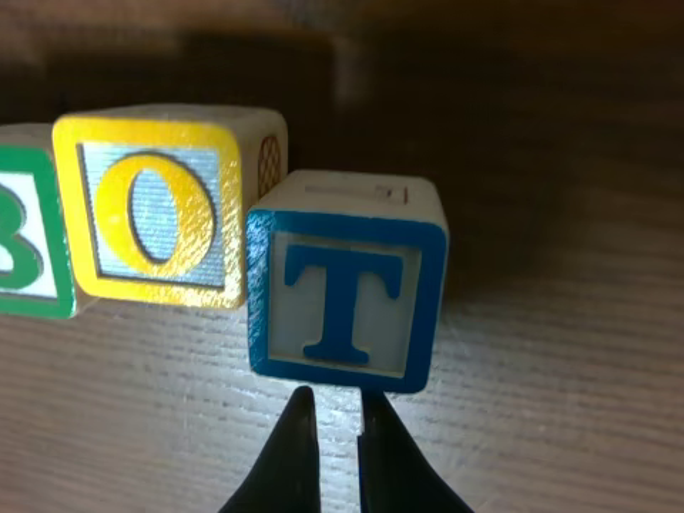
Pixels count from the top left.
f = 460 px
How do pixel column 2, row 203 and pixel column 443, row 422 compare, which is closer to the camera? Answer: Pixel column 2, row 203
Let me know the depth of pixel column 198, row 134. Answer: 6.5 cm
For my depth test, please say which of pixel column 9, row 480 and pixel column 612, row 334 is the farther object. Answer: Pixel column 9, row 480
